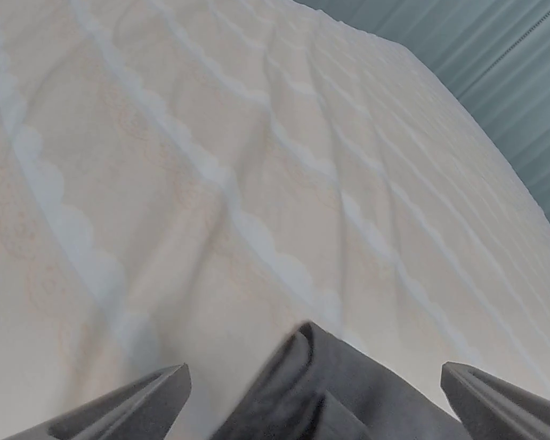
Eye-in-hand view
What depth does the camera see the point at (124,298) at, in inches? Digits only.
4

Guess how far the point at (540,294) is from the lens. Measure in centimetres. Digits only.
32

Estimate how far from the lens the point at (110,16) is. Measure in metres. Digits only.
0.19

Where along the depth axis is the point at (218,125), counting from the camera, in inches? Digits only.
7

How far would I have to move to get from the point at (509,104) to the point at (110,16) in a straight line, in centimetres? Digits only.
149

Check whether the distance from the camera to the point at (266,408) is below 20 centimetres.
Yes.

